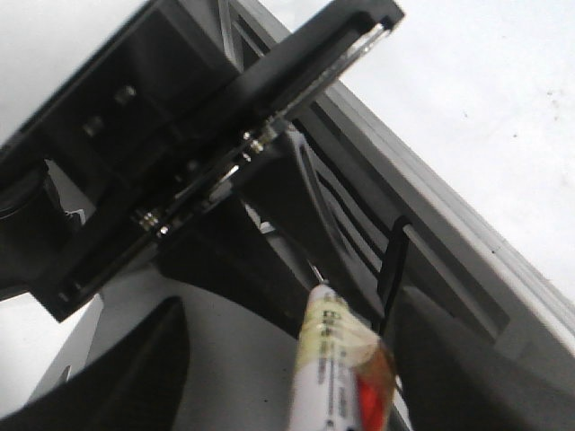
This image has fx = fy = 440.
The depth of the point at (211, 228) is 14.1 cm.
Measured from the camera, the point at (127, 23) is 10.9 cm away.
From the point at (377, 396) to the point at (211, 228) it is 7.0 cm.
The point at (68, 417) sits 6.4 cm from the camera.
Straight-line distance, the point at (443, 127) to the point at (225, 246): 24.5 cm.
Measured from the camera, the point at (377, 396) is 10.3 cm away.
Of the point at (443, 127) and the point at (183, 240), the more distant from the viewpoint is the point at (443, 127).
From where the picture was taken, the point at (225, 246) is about 14.2 cm away.
